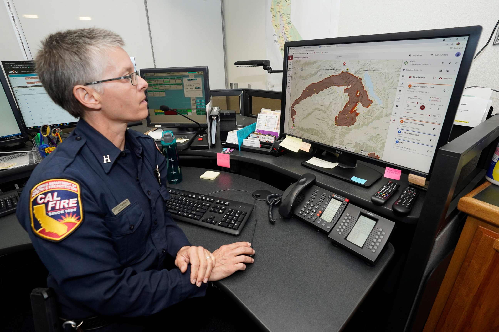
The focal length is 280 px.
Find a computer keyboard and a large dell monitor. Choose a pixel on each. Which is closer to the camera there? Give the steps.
Computer keyboard: at (209, 211), depth: about 99.5 cm
Large dell monitor: at (377, 98), depth: about 88.2 cm
Compare the depths: 88.2 < 99.5
Closer: large dell monitor
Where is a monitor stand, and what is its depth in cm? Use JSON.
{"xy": [347, 169], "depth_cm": 105.3}
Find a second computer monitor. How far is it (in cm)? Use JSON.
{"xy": [177, 96], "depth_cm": 151.6}
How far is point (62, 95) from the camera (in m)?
0.767
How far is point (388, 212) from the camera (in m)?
0.832
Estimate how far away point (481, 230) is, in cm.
74.7
